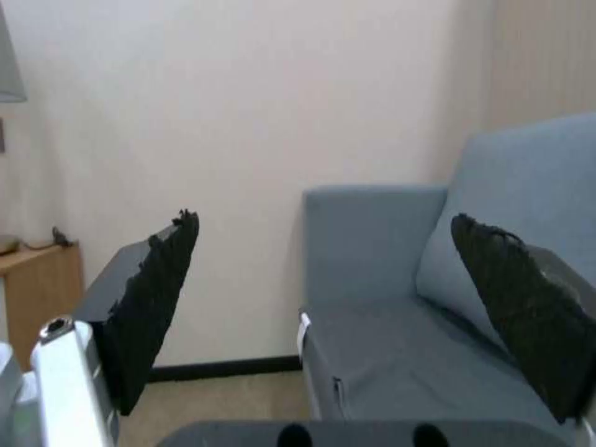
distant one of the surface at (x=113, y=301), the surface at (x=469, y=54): The surface at (x=469, y=54).
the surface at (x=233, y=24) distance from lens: 1.111 meters.
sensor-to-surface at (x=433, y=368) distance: 0.613 meters.
